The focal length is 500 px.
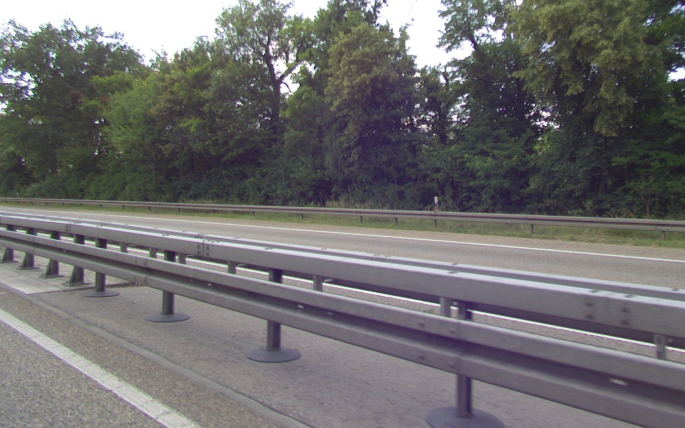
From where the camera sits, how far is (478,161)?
21465 mm

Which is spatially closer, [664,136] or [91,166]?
[664,136]

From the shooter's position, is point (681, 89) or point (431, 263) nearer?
point (431, 263)

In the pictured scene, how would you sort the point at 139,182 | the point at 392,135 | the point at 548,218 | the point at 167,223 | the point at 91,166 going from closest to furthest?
the point at 548,218, the point at 392,135, the point at 167,223, the point at 139,182, the point at 91,166

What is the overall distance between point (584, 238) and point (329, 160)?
14.0 metres

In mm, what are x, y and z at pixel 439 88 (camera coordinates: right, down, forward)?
(5416, -6762, 27359)

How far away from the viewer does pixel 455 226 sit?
2027cm

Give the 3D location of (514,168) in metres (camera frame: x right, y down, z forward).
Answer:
(7.09, -1.81, 20.27)

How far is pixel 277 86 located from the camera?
37.1 m

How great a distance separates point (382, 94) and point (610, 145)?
10735 mm

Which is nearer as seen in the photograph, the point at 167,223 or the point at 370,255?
the point at 370,255

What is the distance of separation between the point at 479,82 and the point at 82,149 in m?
43.1

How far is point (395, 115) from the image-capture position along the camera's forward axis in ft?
77.2

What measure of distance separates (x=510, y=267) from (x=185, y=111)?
31.0 metres

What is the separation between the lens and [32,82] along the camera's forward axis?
54.4 metres

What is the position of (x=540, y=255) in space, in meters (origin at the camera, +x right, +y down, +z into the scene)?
(5.25, 1.07, 13.16)

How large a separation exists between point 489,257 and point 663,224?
18.6 feet

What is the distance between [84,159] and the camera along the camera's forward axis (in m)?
49.7

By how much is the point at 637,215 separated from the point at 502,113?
8.18 metres

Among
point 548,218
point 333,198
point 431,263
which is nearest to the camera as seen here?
point 431,263

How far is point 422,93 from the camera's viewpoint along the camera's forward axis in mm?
24614

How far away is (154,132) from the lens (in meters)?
41.1

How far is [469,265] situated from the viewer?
38.3 ft
